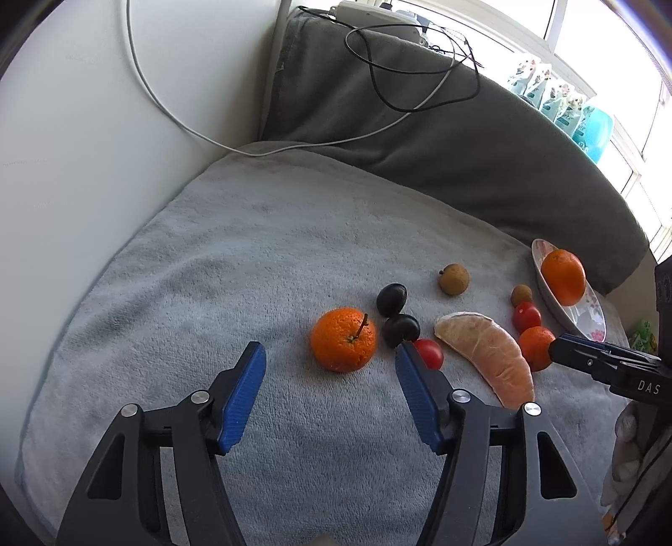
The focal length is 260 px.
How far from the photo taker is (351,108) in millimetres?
283

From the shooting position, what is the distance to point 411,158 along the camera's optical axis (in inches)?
12.46

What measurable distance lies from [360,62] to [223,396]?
0.342 meters

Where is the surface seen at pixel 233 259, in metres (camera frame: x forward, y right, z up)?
(0.175, -0.070, 0.014)

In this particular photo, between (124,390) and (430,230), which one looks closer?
(124,390)

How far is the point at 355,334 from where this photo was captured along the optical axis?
0.429ft

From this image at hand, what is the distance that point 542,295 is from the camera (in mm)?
238

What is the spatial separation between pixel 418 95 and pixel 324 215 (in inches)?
8.14

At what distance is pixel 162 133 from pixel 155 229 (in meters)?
0.083

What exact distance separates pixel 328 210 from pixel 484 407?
20.7 centimetres

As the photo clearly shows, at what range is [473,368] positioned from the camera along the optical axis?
16.4cm

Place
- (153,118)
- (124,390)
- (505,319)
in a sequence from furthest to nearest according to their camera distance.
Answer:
(505,319), (153,118), (124,390)

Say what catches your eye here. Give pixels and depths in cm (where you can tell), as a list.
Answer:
- white wall (105,125)
- stemmed mandarin (342,338): 13.0 cm
- grey cushion (420,167): 32.2 cm
- cherry tomato (429,354)

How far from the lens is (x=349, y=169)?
0.298 meters

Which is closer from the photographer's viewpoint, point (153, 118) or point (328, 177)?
point (153, 118)

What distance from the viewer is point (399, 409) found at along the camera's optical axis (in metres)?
0.132

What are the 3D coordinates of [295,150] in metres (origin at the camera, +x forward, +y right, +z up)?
(0.299, -0.047, 0.165)

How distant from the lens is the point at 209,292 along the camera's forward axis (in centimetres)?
15.4
